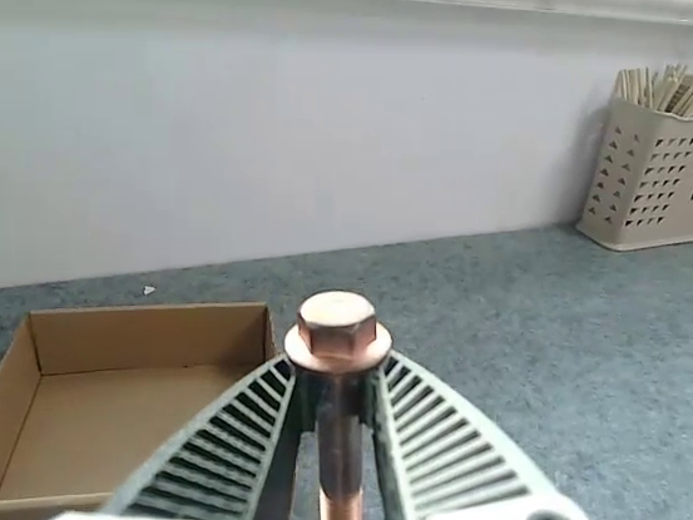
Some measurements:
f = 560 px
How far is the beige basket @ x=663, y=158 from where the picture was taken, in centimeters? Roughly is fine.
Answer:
Approximately 59 centimeters.
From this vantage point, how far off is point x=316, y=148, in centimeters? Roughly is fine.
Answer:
Approximately 51 centimeters.
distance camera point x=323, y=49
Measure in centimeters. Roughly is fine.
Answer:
Approximately 47 centimeters.
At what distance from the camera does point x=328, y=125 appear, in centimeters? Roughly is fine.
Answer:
Approximately 51 centimeters.
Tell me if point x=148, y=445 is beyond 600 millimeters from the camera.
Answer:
No.
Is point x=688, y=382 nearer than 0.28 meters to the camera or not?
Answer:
No.
